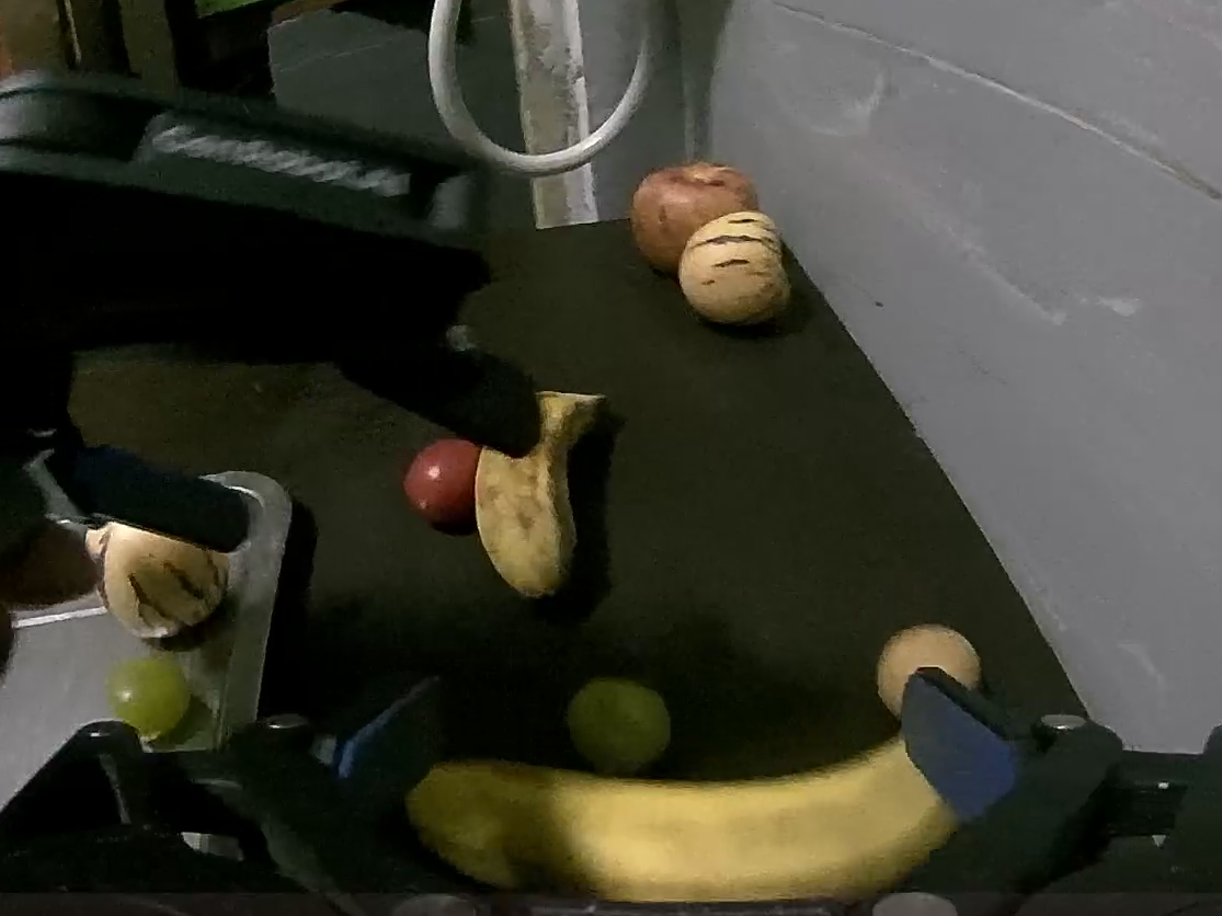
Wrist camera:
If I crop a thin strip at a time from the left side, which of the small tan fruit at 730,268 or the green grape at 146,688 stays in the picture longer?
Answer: the small tan fruit
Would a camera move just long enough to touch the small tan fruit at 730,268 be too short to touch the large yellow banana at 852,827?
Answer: no
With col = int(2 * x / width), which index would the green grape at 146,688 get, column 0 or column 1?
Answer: column 0
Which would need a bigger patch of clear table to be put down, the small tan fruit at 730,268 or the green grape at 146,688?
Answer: the small tan fruit
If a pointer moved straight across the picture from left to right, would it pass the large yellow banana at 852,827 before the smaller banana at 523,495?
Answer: no
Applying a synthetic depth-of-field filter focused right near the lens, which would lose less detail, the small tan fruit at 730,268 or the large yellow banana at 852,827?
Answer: the large yellow banana
